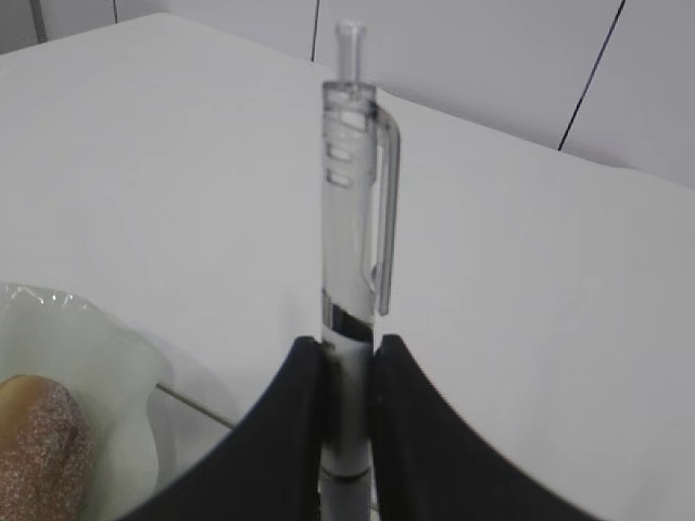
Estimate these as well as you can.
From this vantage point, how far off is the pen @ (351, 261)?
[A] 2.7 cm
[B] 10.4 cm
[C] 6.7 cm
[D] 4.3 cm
B
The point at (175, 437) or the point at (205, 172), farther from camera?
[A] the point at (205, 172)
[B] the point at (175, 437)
A
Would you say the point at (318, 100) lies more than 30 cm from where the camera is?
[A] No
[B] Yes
B
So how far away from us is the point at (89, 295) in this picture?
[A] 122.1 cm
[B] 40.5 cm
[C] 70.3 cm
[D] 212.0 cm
B
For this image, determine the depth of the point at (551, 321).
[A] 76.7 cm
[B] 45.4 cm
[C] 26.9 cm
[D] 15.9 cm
B
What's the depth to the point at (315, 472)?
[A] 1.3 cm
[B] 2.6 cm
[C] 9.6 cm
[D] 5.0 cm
C
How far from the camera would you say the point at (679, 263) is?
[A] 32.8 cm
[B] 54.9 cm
B
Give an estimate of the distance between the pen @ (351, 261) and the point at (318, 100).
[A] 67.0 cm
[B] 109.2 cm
A
